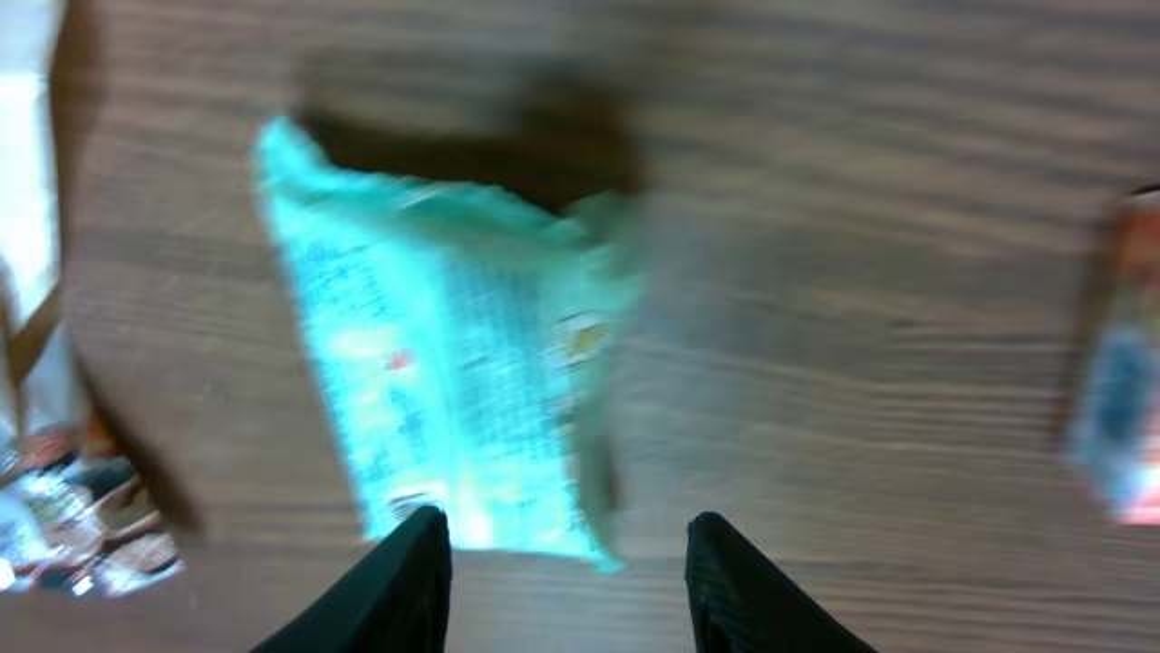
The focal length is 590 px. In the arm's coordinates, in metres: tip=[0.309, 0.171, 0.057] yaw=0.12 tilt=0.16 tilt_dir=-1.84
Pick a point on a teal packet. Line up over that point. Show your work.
Teal packet: at (464, 292)
Where the gripper would land: (585, 403)
Gap right in the picture ≈ -0.023 m
Gap up in the picture ≈ 0.025 m
Picture right, in the arm's axes = (cos(yaw), sin(yaw)) = (cos(0.12), sin(0.12)) = (0.993, 0.120)
Picture up, in the arm's axes = (-sin(yaw), cos(yaw)) = (-0.120, 0.993)
Move = gap right × picture right + gap up × picture up = -0.023 × (0.993, 0.120) + 0.025 × (-0.120, 0.993) = (-0.026, 0.022) m
Goal = tip + move = (0.309, 0.171) + (-0.026, 0.022) = (0.283, 0.193) m
Distance to move = √((-0.026)² + 0.022²) = 0.034 m
Lined up already (within 0.02 m)? 0.034 ≥ 0.02, so no
